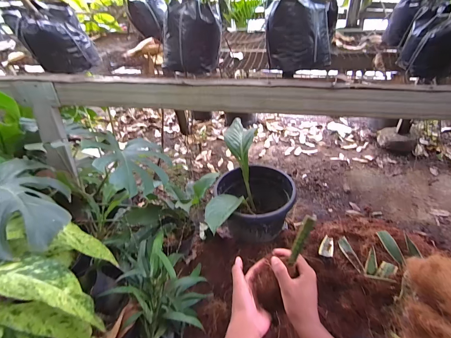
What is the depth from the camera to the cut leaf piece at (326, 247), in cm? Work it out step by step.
Edge pixels: (327, 235), (327, 257)
True size across the line of sight ≈ 9.3 cm
Size in pixels = 257 - 235 = 22 px
Focal length ≈ 270 px
Depth = focal length * true size / size in pixels = 270 * 9.3 / 22 = 114.1 cm
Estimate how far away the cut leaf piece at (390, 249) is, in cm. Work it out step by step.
Edge pixels: (380, 231), (402, 264)
True size across the line of sight ≈ 16.5 cm
Size in pixels = sqrt((402 - 380)^2 + (264 - 231)^2) = 40 px
Depth = focal length * true size / size in pixels = 270 * 16.5 / 40 = 111.4 cm
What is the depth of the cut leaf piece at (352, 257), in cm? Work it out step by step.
Edge pixels: (339, 238), (362, 273)
True size across the line of sight ≈ 16.8 cm
Size in pixels = sqrt((362 - 339)^2 + (273 - 238)^2) = 42 px
Depth = focal length * true size / size in pixels = 270 * 16.8 / 42 = 108.0 cm
